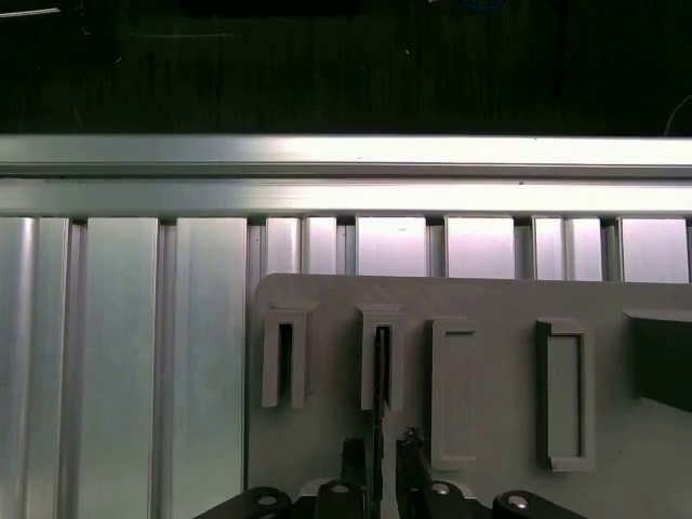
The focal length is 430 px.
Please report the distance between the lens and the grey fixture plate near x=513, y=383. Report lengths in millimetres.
180
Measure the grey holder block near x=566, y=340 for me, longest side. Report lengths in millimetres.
59
